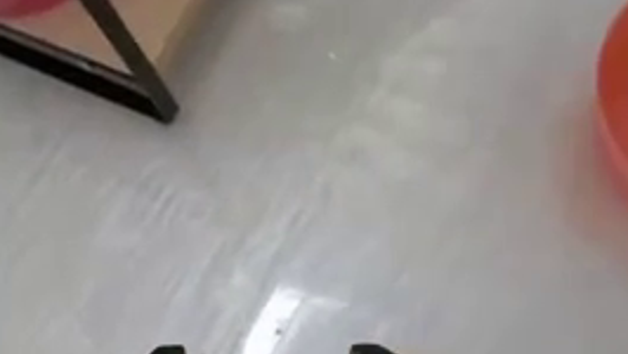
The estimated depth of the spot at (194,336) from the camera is 358 mm.
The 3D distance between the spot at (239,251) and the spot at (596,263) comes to 160 mm.
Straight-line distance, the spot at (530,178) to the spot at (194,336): 173 mm.
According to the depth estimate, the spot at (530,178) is 373 mm from the camera.
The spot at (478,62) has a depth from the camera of 397 mm.
